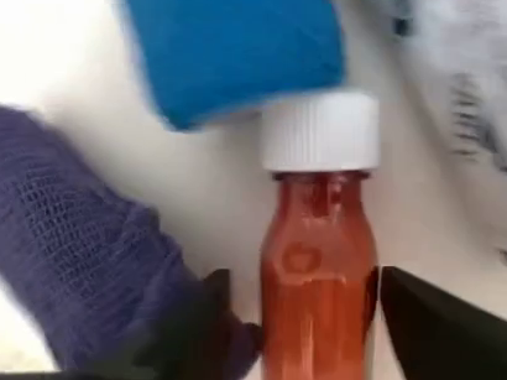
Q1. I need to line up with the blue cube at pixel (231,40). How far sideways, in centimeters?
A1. Best guess: 1.6 centimeters left.

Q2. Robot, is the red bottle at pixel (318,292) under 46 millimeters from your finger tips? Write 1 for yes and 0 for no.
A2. 1

